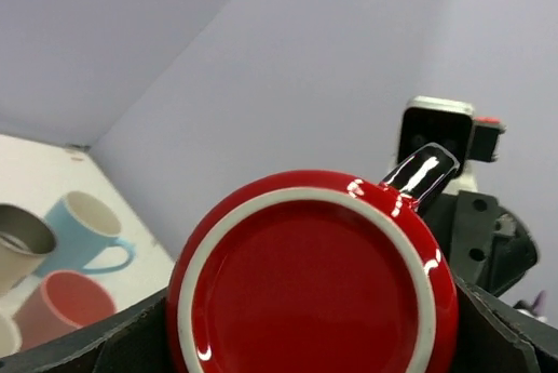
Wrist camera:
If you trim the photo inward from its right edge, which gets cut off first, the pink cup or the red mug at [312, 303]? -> the red mug
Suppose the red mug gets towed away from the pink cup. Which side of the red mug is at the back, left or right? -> left
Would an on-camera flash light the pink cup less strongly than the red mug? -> yes
